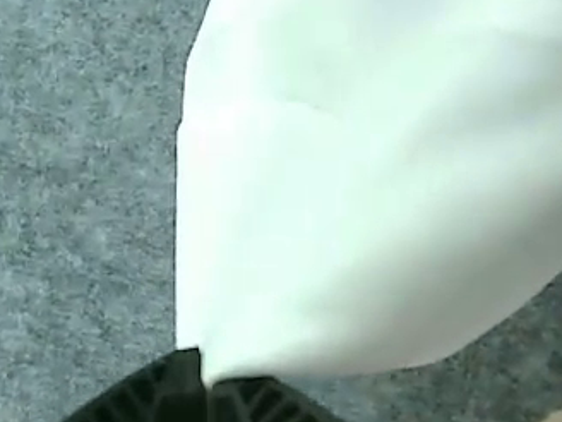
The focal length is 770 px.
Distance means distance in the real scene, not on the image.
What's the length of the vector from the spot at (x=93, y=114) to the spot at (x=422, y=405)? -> ~12.7 centimeters
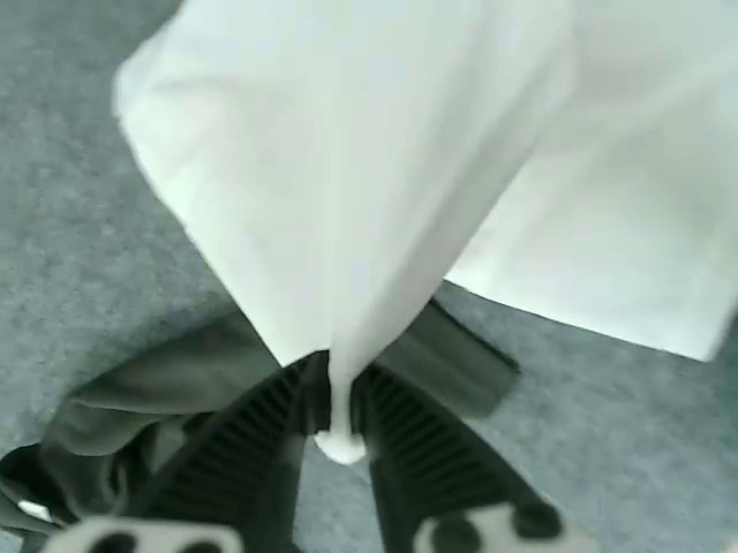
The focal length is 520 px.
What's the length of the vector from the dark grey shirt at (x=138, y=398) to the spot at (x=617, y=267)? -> ~21.8 centimeters
